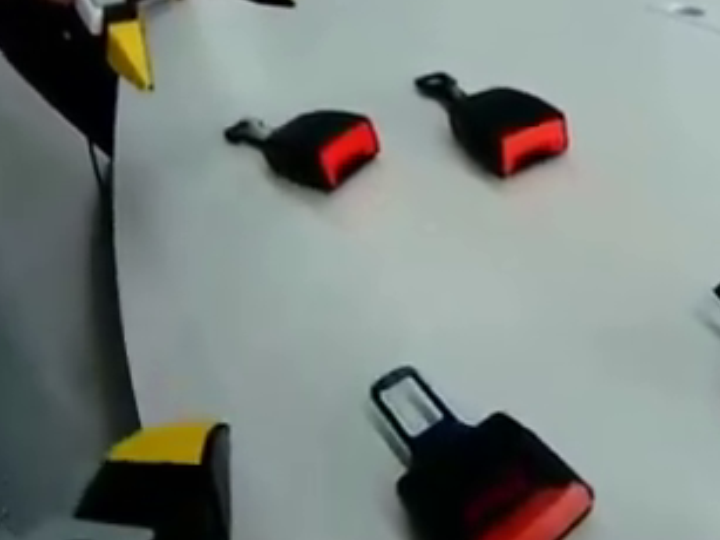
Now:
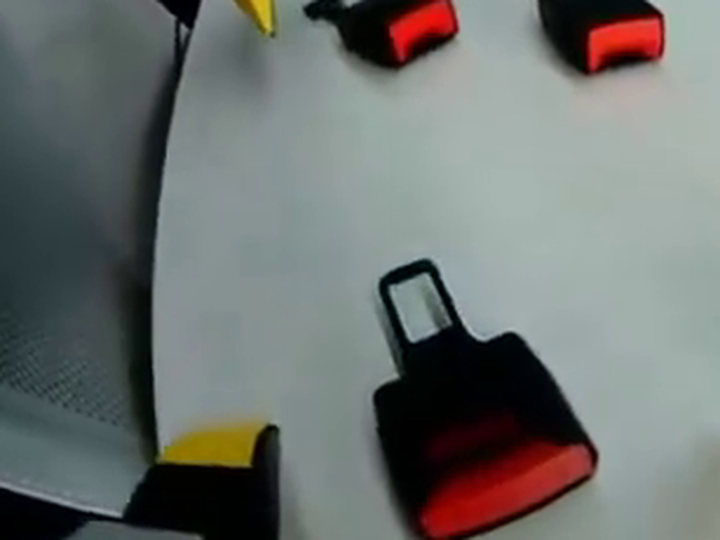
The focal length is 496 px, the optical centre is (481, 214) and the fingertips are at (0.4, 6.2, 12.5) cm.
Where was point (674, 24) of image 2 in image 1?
[572, 119]
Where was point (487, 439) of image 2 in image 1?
[505, 496]
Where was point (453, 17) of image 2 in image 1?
[374, 137]
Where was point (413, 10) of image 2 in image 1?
[338, 135]
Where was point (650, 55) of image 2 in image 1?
[557, 150]
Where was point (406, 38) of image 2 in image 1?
[335, 162]
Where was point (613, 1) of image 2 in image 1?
[517, 107]
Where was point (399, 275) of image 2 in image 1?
[386, 382]
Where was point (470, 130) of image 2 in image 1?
[410, 242]
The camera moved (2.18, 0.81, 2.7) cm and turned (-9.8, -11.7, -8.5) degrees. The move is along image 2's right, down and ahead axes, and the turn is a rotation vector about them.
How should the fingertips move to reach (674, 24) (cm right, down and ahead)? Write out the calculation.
In image 1: (572, 119)
Lens distortion: too large to triangulate
Depth ≈ 27.2 cm
Right of the camera ≈ 11.8 cm
Down from the camera ≈ -11.7 cm
Offset = (right, down, depth) - fingertips = (11.8, -11.7, 27.2) - (0.4, 6.2, 12.5) = (11.4, -17.9, 14.7) cm
If I closed now, would that point be between the fingertips? no
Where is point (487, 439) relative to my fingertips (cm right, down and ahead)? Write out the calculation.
In image 1: (505, 496)
Lens distortion: large, but it mostly cancels out here
With the camera's turn undone = (505, 496) rotated by (9.8, 11.7, 8.5) degrees = (569, 405)
Disparity in x = 569 - 487 = 82 px
Pixels from centre = 569 - 481 = 88 px
Depth = (focal length · move right - pixels from centre · move ahead) / disparity = (496 · 2.18 - 88 · 2.7) / 82 = (1081.28 - 237.6) / 82 = 843.68 / 82 = 10.3 cm
Right of the camera ≈ 0.1 cm
Down from the camera ≈ 5.0 cm
Offset = (right, down, depth) - fingertips = (0.1, 5.0, 10.3) - (0.4, 6.2, 12.5) = (-0.3, -1.2, -2.2) cm
If I closed now, would that point be between the fingertips? maybe
